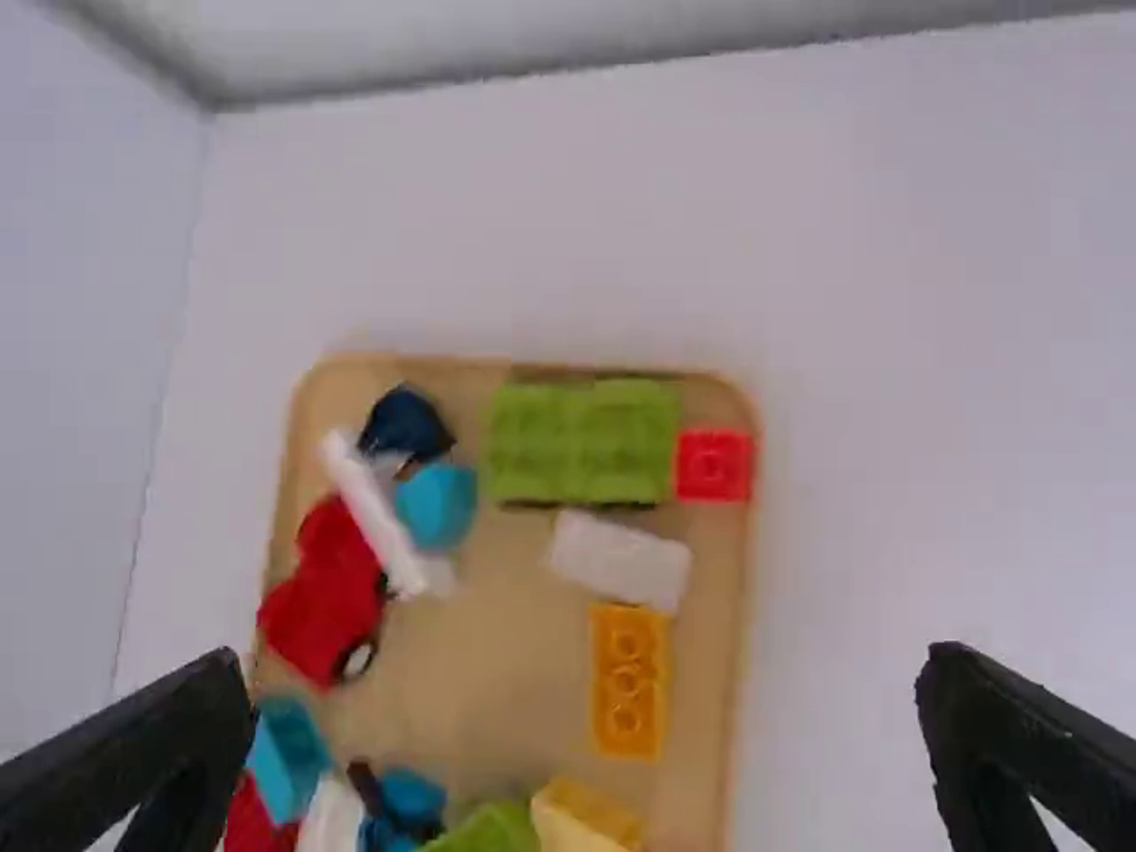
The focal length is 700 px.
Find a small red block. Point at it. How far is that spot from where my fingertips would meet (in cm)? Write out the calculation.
Where the fingertips would meet: pixel (586, 684), depth ≈ 9.5 cm
Small red block: pixel (714, 464), depth ≈ 30.4 cm
Forward = object depth − fingertip depth = 30.4 − 9.5 = 20.9 cm
Right of the fingertips ≈ 5.7 cm
Down from the fingertips ≈ -2.1 cm
Straight-line distance = √(forward² + right² + down²) = √(20.9² + 5.7² + (-2.1)²) = 21.8 cm
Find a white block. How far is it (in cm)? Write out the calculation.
Pixel: (616, 560)
Opposite edges: (553, 541), (685, 583)
Size in pixels = √((685 − 553)² + (583 − 541)²) = 139 px
True size ≈ 6.5 cm
Distance = focal length × true size / size in pixels = 700 × 6.5 / 139 = 32.7 cm
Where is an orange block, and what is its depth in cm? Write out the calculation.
Pixel: (631, 680)
Opposite edges: (629, 606), (629, 758)
Size in pixels = 758 − 606 = 152 px
True size ≈ 6.6 cm
Distance = focal length × true size / size in pixels = 700 × 6.6 / 152 = 30.4 cm
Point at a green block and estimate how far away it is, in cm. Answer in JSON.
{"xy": [583, 441], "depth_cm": 32.2}
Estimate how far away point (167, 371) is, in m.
0.46
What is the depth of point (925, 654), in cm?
28.9
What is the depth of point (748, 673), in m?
0.31
